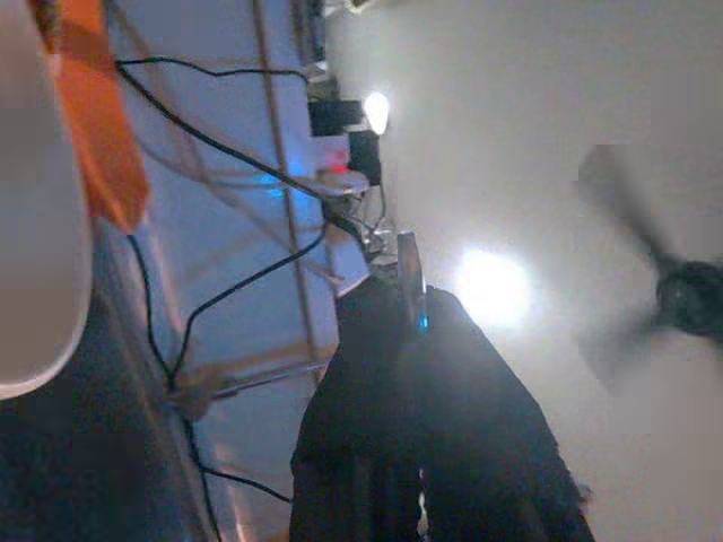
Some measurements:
the spot at pixel (177, 49) observed depth (millimeters) = 433
depth at the spot at pixel (146, 358) (millimeters) = 467
the spot at pixel (288, 113) camera distance (millimeters) = 486
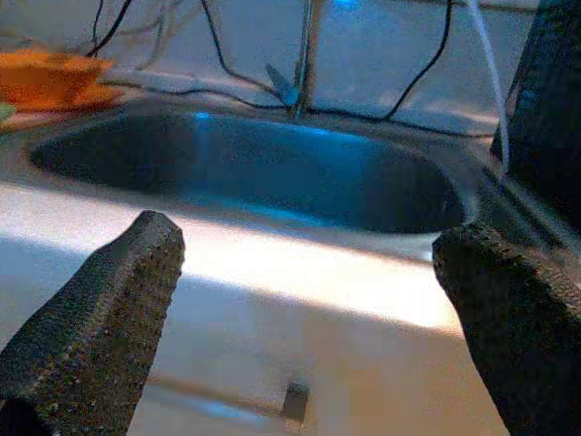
the spot at pixel (520, 141) observed depth (millimeters) = 457
depth at the spot at pixel (36, 136) (millimeters) = 413
the spot at pixel (376, 357) camera distance (millimeters) = 220
